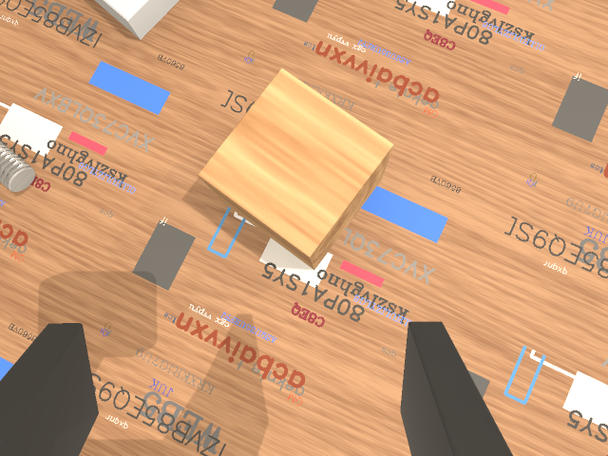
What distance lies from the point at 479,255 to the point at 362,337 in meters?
0.071

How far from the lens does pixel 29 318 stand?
0.277 m

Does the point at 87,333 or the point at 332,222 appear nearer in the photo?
the point at 332,222

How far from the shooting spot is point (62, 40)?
0.302m

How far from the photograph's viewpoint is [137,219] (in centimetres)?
28.3

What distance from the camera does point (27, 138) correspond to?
29.3 centimetres

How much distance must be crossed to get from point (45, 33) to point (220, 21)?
9.9 cm

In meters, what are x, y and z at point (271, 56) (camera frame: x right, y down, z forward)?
(-0.018, -0.093, 0.294)

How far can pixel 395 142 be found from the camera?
0.282 metres

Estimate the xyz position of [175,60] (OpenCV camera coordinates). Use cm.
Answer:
(-7.0, -9.2, 29.6)

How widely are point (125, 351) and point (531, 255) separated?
0.207 m

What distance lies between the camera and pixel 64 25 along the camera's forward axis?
0.303m

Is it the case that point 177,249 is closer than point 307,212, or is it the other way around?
point 307,212

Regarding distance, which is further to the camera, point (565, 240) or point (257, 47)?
point (257, 47)

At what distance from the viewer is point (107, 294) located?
0.908 feet

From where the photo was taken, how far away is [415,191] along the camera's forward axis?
0.277 m

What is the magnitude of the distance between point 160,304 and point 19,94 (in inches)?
5.57
